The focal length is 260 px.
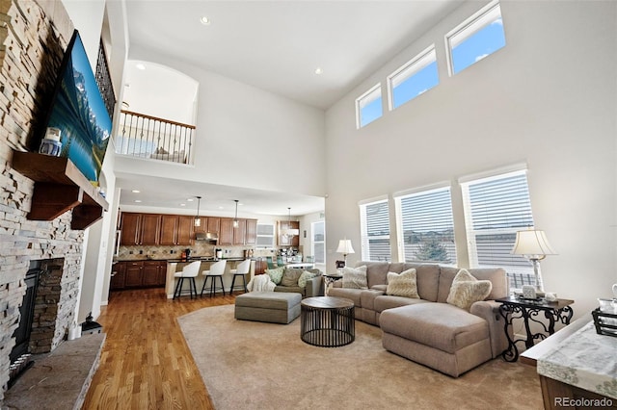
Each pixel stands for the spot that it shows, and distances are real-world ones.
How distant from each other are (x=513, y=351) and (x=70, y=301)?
15.6 feet

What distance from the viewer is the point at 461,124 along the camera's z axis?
4.20 m

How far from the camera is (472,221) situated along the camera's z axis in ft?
13.2

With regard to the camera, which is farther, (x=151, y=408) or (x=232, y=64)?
(x=232, y=64)

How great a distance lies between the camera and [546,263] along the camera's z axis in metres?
3.17

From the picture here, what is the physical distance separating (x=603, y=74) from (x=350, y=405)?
4.23m

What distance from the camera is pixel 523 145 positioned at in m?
3.44

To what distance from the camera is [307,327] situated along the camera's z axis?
12.4 feet

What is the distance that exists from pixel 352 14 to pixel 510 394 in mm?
5431

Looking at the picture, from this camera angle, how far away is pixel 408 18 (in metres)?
4.59

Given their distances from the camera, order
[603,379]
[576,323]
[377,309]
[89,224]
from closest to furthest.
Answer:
[603,379], [576,323], [89,224], [377,309]

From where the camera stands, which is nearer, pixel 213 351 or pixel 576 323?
pixel 576 323

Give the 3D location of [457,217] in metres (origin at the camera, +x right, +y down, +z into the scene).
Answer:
(2.36, 0.19, 4.17)

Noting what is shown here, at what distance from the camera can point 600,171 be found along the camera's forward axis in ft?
9.26

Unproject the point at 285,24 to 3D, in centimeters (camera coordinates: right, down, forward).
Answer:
(-41, -325, 472)

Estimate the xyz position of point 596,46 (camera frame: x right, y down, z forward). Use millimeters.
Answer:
(3213, -1770, 2936)

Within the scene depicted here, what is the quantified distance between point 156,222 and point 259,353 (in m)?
7.22

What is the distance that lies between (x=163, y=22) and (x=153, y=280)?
6.90 meters

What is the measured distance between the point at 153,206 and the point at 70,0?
723cm

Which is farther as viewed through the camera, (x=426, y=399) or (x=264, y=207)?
(x=264, y=207)

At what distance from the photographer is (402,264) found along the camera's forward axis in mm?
4508

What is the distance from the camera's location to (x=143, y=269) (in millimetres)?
7965

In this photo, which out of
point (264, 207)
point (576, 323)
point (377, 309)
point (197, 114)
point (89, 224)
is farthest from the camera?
point (264, 207)
